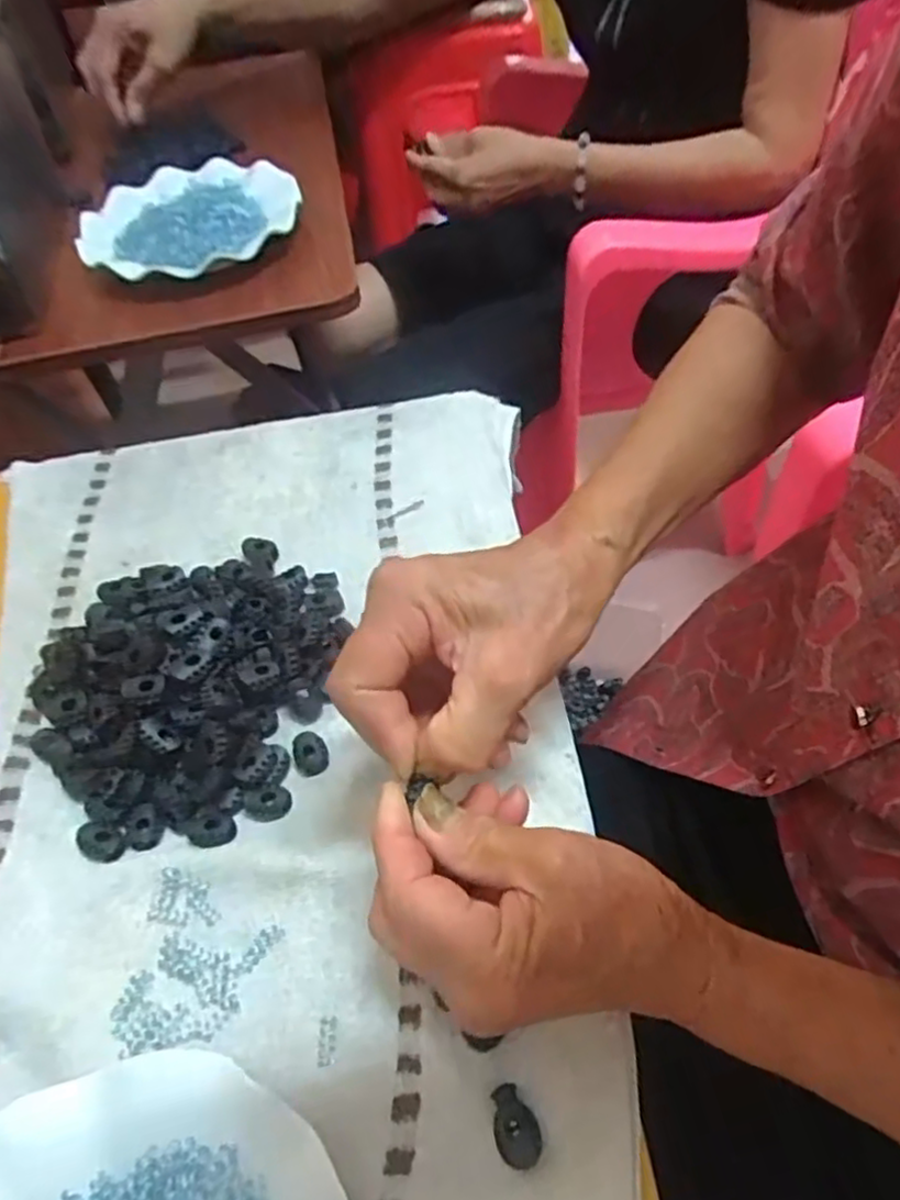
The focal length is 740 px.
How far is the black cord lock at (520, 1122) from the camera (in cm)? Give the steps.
Opposite edges: (504, 1082), (527, 1171)
Real span ≈ 3.5 cm
Span in pixels = √((527 − 504)² + (1171 − 1082)²) = 92 px
Depth = focal length × real span ÷ span in pixels = 740 × 3.5 ÷ 92 = 28.2 cm
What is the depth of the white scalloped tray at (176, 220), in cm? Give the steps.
Opposite edges: (75, 243), (302, 201)
Real span ≈ 19.6 cm
Span in pixels = √((302 − 75)² + (243 − 201)²) = 231 px
Depth = focal length × real span ÷ span in pixels = 740 × 19.6 ÷ 231 = 62.8 cm
